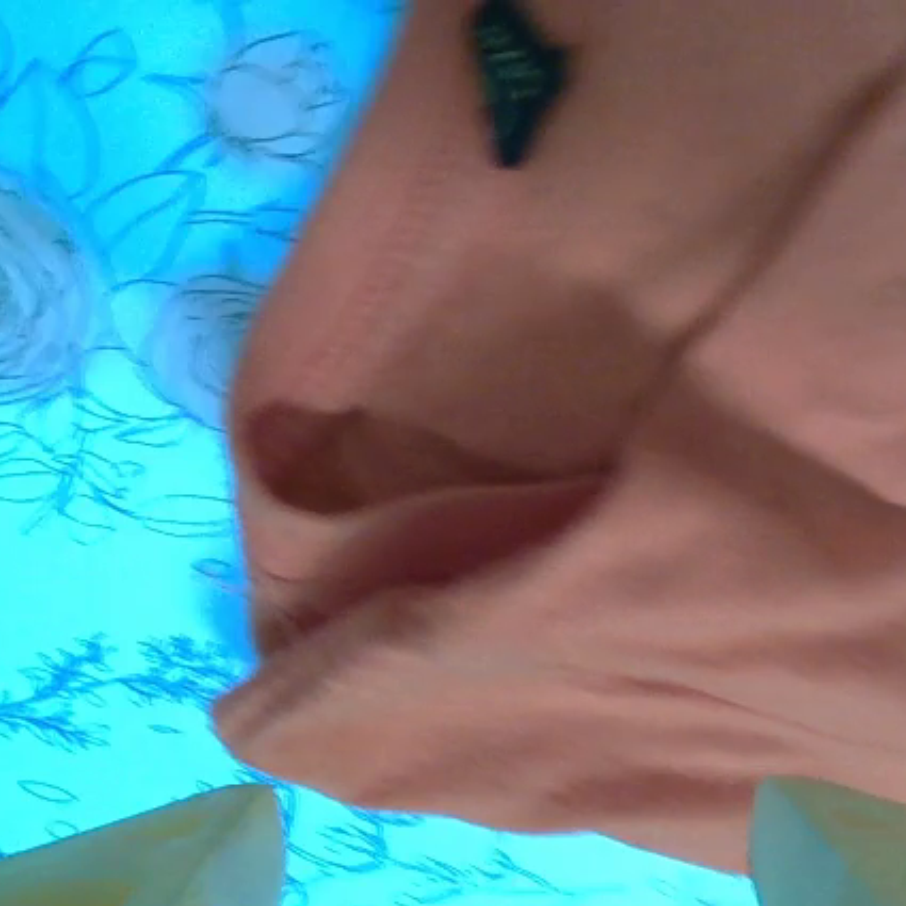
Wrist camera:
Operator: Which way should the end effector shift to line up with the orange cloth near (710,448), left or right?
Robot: right
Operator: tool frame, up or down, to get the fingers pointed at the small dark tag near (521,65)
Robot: up
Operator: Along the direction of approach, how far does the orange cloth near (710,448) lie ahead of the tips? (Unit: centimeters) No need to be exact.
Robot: about 6 cm
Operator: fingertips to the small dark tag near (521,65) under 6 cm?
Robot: no
